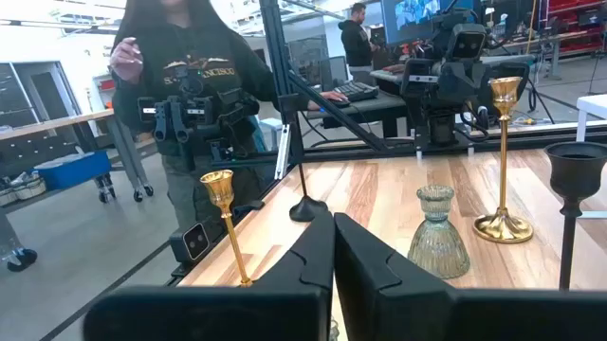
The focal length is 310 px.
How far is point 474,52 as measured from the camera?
1.582ft

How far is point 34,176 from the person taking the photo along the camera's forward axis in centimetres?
259.9

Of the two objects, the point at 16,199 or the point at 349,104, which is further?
the point at 16,199

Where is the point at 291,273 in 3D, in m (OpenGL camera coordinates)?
(-0.003, -0.020, -0.063)

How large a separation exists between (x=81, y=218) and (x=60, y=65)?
6.374 feet

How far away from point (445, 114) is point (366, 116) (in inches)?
18.40

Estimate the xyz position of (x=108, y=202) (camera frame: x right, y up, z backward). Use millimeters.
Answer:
(-2179, -329, -3420)

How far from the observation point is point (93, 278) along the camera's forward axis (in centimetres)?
201.8

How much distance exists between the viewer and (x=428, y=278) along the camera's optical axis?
0.198ft

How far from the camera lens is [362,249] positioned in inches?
2.91

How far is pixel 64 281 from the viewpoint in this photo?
202.8 cm

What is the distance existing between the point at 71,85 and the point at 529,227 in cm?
475.4

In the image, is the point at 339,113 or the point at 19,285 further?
the point at 19,285

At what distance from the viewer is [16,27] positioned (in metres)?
3.383

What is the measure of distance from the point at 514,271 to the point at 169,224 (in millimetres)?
2667

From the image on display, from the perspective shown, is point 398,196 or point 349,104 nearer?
point 398,196

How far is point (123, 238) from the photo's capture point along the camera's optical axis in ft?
8.244
